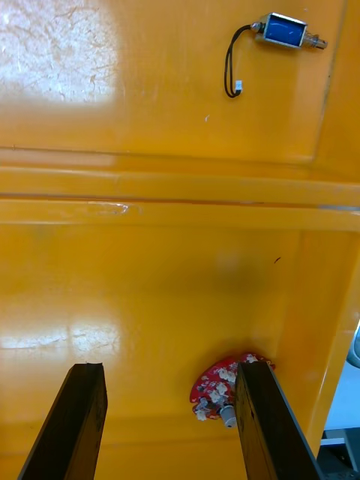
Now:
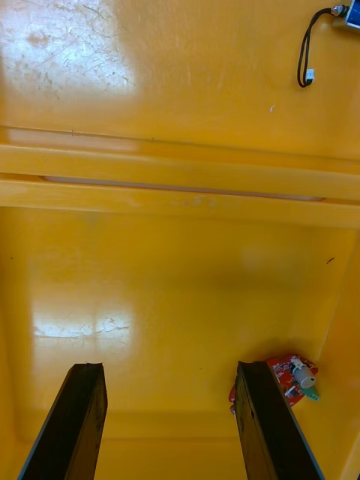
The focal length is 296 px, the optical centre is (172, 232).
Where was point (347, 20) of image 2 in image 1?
[265, 36]
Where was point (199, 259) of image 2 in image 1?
[149, 264]
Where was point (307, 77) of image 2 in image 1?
[236, 88]
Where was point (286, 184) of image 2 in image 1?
[210, 190]
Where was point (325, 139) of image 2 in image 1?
[260, 144]
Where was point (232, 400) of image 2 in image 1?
[193, 400]
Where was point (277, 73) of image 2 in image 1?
[209, 84]
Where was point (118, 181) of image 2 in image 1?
[48, 193]
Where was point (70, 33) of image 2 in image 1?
[4, 52]
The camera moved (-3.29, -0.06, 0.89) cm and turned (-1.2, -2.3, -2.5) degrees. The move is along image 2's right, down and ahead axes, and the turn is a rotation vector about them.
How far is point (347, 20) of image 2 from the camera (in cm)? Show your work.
In image 1: (265, 36)
Lens distortion: small
Without the rotation = (265, 36) rotated by (1.2, 2.3, 2.5) degrees = (289, 29)
Disparity in x = 289 - 347 = -58 px
Pixels from centre = 289 - 172 = 117 px
Depth = (focal length * move right - pixels from centre * move ahead) / disparity = (296 * (-3.29) - 117 * 0.89) / (-58) = (-973.84 - 104.13) / (-58) = -1077.97 / (-58) = 18.6 cm
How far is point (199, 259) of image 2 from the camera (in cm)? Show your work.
In image 1: (149, 264)
Lens distortion: small
Without the rotation = (149, 264) rotated by (1.2, 2.3, 2.5) degrees = (160, 257)
Disparity in x = 160 - 199 = -39 px
Pixels from centre = 160 - 172 = -12 px
Depth = (focal length * move right - pixels from centre * move ahead) / disparity = (296 * (-3.29) - (-12) * 0.89) / (-39) = (-973.84 - (-10.68)) / (-39) = -963.16 / (-39) = 24.7 cm
